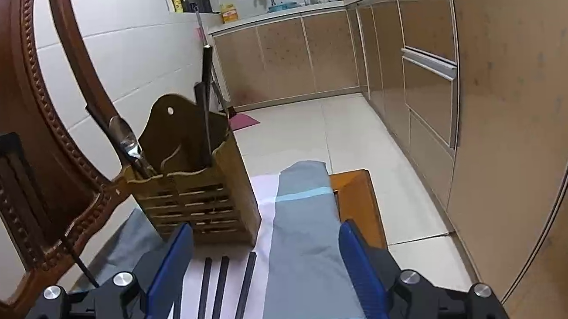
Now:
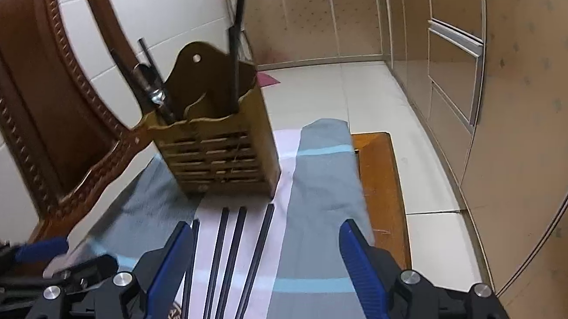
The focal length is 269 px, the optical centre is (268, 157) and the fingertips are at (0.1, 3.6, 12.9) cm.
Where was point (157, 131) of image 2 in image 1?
[135, 185]
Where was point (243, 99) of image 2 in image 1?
[217, 152]
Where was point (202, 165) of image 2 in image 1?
[182, 217]
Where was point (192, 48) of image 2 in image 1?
[165, 100]
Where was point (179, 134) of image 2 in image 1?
[157, 188]
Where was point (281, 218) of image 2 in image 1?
[263, 265]
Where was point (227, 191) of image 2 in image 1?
[209, 241]
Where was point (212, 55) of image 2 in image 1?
[186, 107]
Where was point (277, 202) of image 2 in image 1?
[258, 250]
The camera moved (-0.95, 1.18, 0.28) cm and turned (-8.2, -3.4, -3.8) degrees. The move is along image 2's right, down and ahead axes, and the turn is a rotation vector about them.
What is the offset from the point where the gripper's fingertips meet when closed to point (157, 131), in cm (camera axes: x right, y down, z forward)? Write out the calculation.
Match in image 1: (135, 185)
Lens distortion: too large to triangulate
Depth ≈ 31.3 cm
Right of the camera ≈ -13.8 cm
Down from the camera ≈ -3.2 cm
Offset = (right, down, depth) - fingertips = (-13.8, -3.2, 31.3) - (0.1, 3.6, 12.9) = (-13.9, -6.8, 18.4) cm
Is that point where the fingertips would close? no
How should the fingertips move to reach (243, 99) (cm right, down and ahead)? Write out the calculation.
Match in image 1: (217, 152)
Lens distortion: too large to triangulate
Depth ≈ 26.8 cm
Right of the camera = (x - centre x) * depth / focal length = (243 - 268) * 26.8 / 269 = -2.5 cm
Down from the camera = (y - centre y) * depth / focal length = (99 - 157) * 26.8 / 269 = -5.8 cm
Offset = (right, down, depth) - fingertips = (-2.5, -5.8, 26.8) - (0.1, 3.6, 12.9) = (-2.6, -9.4, 13.9) cm
Is that point where the fingertips would close? no
